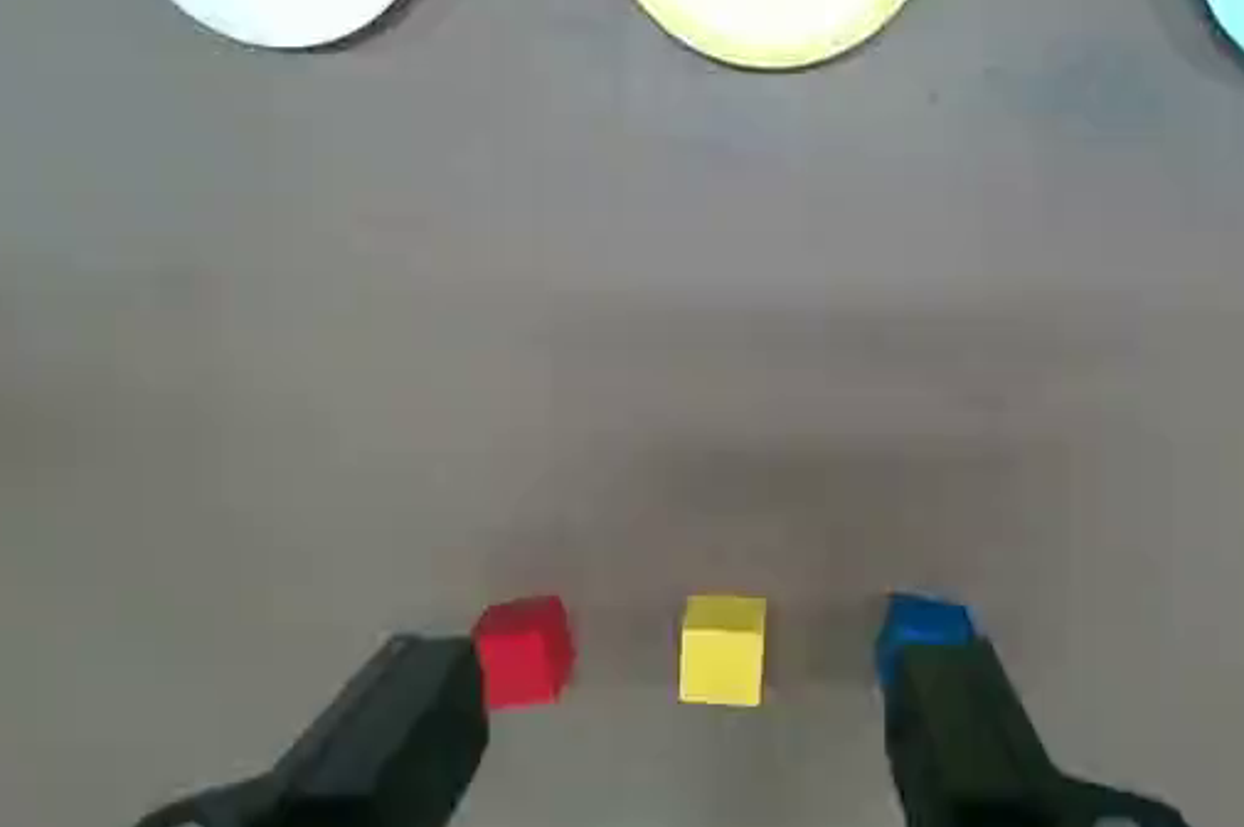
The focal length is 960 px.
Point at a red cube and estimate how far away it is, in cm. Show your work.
Position in the image: (521, 648)
Edge pixels: (516, 599), (534, 706)
Size in the image = √((534 − 516)² + (706 − 599)²) = 109 px
Real size ≈ 6.7 cm
Distance = focal length × real size ÷ size in the image = 960 × 6.7 ÷ 109 = 59.0 cm
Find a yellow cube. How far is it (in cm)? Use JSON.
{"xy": [722, 648], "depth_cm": 56.8}
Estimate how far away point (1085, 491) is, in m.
0.589
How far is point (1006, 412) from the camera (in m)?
0.580
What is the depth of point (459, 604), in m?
0.624
